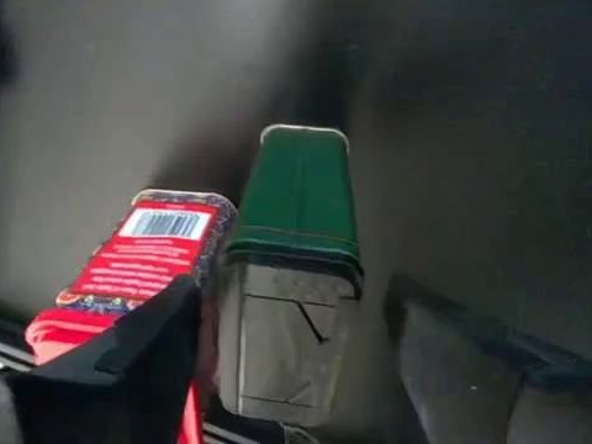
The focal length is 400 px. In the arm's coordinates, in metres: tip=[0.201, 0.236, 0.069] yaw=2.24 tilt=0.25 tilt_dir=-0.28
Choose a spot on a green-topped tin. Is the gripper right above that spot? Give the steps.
Green-topped tin: pixel (295, 271)
Going straight down, the gripper lands at: (290, 295)
Offset right in the image: about 0.002 m
Offset up in the image: about 0.017 m
Image right, in the arm's axes = (cos(yaw), sin(yaw)) = (cos(2.24), sin(2.24)) = (-0.620, 0.784)
Image up, in the arm's axes = (-sin(yaw), cos(yaw)) = (-0.784, -0.620)
Move = offset right * image right + offset up * image up = 0.002 * (-0.620, 0.784) + 0.017 * (-0.784, -0.620) = (-0.015, -0.009) m
Target = tip + move = (0.201, 0.236) + (-0.015, -0.009) = (0.186, 0.227) m
Length of the move = sqrt((-0.015)^2 + (-0.009)^2) = 0.017 m
Lined up (within 0.02 m)? 0.017 < 0.02, so yes
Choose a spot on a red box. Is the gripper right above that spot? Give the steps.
Red box: pixel (146, 252)
Going straight down, the gripper lands at: (290, 295)
Offset right in the image: about -0.055 m
Offset up in the image: about -0.008 m, ignoring height (the point only appears above the landing spot because of the viewpoint)
Image right, in the arm's axes = (cos(yaw), sin(yaw)) = (cos(2.24), sin(2.24)) = (-0.620, 0.784)
Image up, in the arm's axes = (-sin(yaw), cos(yaw)) = (-0.784, -0.620)
Move = offset right * image right + offset up * image up = -0.055 * (-0.620, 0.784) + (-0.008) * (-0.784, -0.620) = (0.040, -0.038) m
Target = tip + move = (0.201, 0.236) + (0.040, -0.038) = (0.241, 0.198) m
Length of the move = sqrt(0.040^2 + (-0.038)^2) = 0.055 m
Lined up (within 0.02 m)? 0.055 >= 0.02, so no
